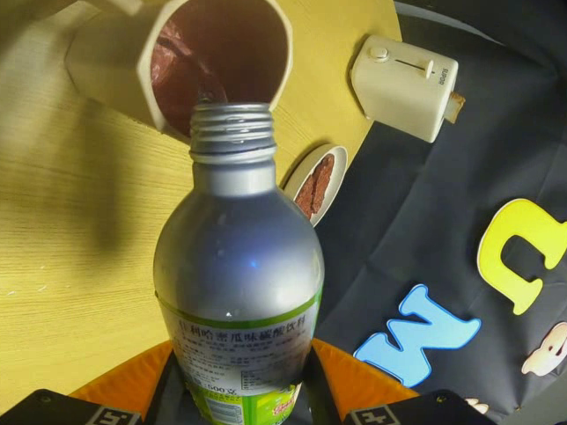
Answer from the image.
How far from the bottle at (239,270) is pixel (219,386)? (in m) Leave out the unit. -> 0.066
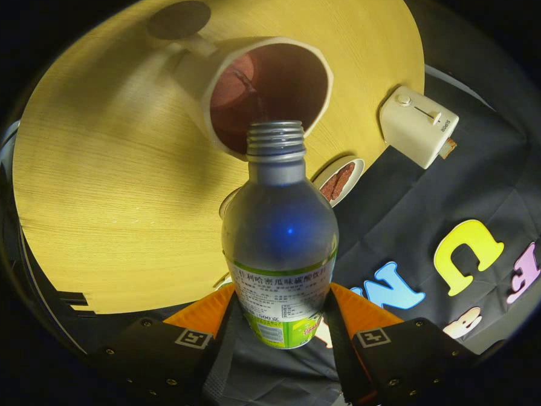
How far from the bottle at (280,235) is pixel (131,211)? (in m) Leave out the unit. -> 0.242
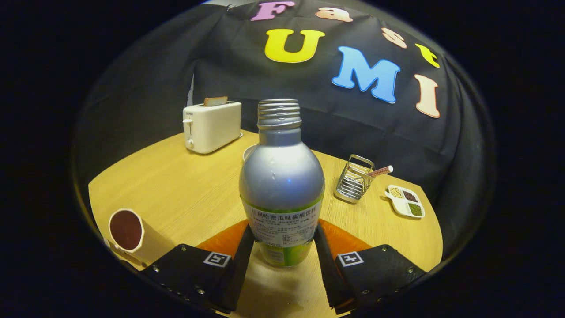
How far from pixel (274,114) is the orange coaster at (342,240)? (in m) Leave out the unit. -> 0.118
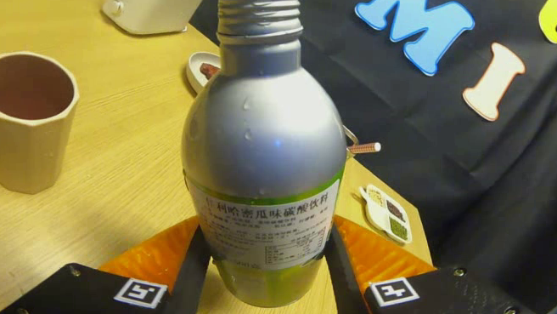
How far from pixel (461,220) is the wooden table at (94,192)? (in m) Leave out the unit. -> 0.991
